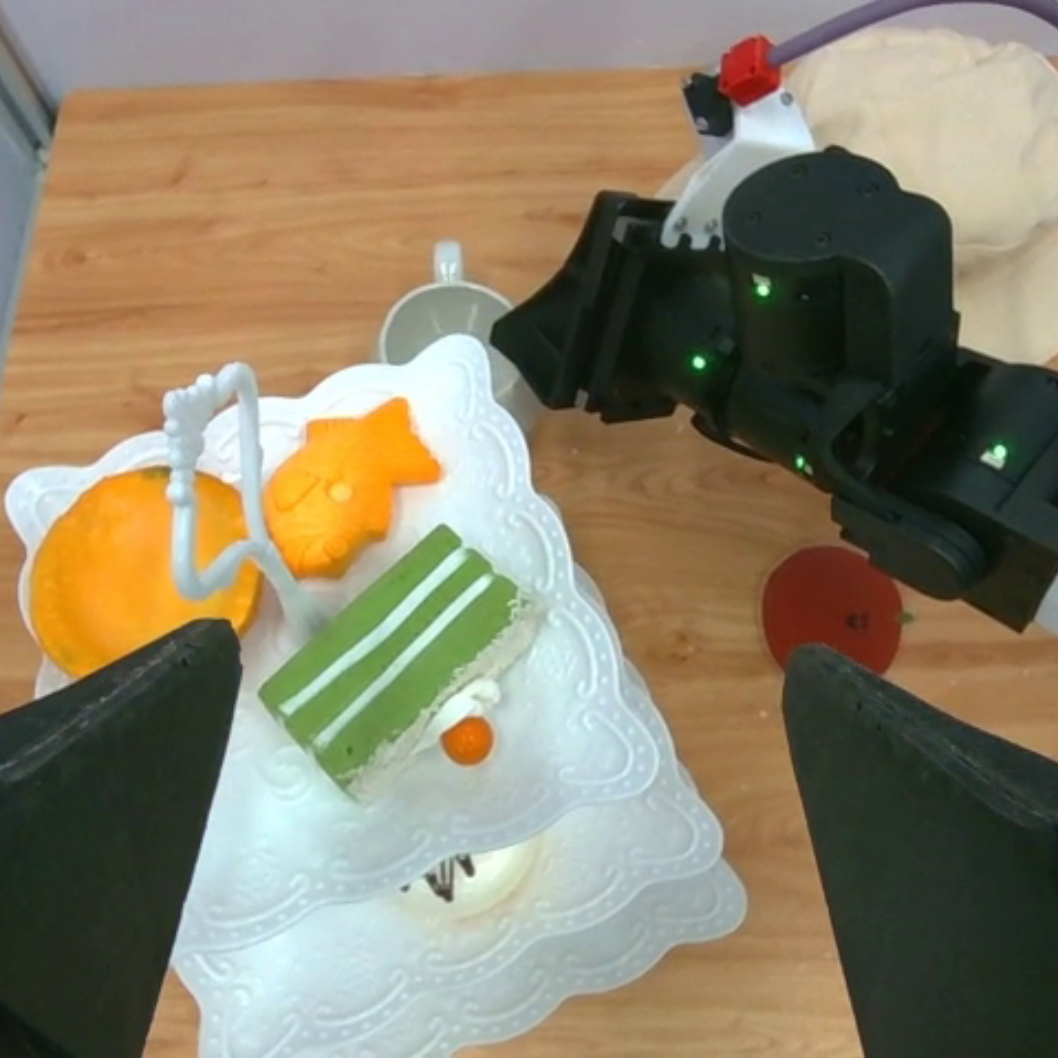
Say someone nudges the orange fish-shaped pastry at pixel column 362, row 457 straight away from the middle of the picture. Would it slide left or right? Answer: left
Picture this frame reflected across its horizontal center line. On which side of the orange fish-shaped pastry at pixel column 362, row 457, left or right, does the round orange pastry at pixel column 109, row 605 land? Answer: left
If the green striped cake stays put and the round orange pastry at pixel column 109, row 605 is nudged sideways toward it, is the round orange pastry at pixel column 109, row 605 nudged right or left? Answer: right
